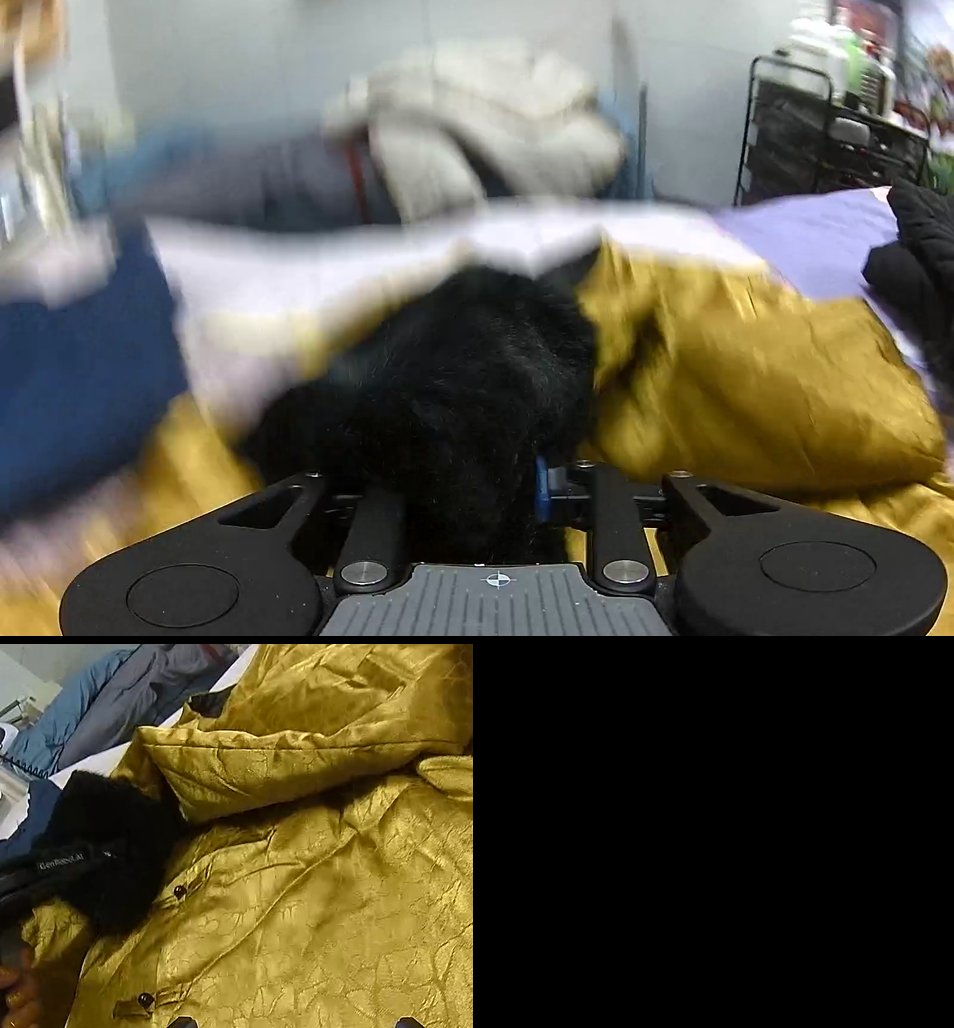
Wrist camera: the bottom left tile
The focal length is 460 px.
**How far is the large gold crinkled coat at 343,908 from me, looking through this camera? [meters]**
0.202 m

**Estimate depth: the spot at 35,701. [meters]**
2.291 m

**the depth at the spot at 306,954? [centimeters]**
20.1 cm

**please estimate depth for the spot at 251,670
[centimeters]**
44.2 cm

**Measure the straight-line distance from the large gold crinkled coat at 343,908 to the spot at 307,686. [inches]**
6.6 in

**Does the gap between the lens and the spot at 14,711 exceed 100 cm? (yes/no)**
Yes

